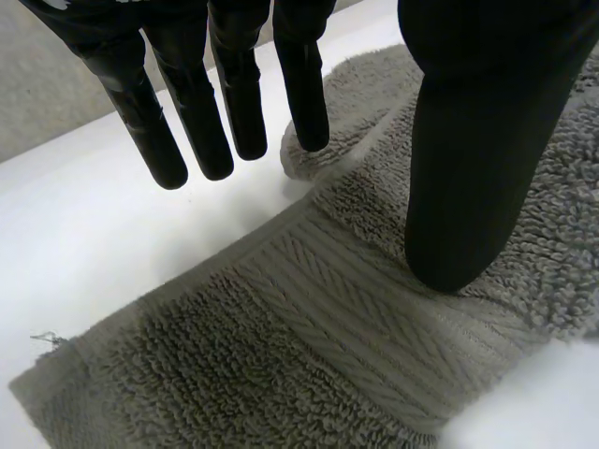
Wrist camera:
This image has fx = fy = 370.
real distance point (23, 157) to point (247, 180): 38.8 centimetres
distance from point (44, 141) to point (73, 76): 10.5 centimetres
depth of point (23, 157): 50.9 centimetres
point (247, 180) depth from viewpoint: 33.0 centimetres
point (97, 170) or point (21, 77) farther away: Point (21, 77)
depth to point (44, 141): 53.0 centimetres
